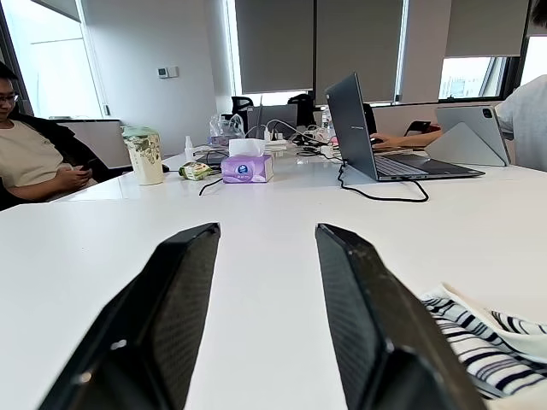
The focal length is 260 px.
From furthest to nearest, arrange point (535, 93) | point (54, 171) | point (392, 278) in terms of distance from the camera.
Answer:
point (54, 171)
point (535, 93)
point (392, 278)

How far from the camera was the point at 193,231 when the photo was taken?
0.278ft

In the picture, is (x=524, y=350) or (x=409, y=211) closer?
(x=524, y=350)

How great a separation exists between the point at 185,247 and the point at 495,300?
0.273 m

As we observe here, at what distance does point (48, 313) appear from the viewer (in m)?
0.245

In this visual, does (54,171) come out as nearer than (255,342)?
No

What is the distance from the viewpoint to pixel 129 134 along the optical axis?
0.653 metres

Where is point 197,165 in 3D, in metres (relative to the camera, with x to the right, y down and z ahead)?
(-0.226, -0.156, 0.747)

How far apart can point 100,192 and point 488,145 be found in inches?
41.53

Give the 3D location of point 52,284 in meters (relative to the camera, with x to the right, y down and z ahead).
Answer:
(-0.253, 0.074, 0.293)

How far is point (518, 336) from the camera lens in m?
0.179

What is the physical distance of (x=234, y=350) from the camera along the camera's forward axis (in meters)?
0.193

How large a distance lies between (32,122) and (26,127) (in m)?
0.050

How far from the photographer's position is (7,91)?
3.413ft

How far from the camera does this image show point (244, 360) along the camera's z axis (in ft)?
0.604

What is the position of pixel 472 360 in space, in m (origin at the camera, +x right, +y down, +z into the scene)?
(0.129, 0.093, 0.169)

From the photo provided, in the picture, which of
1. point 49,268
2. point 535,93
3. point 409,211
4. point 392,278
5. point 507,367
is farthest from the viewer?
point 535,93

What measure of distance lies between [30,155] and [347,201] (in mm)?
1310

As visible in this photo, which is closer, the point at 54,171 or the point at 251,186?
the point at 251,186

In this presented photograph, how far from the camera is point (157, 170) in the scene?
2.331ft

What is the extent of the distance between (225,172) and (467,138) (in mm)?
701

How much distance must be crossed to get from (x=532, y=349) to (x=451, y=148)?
2.528 feet

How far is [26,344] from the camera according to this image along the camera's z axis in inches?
8.23
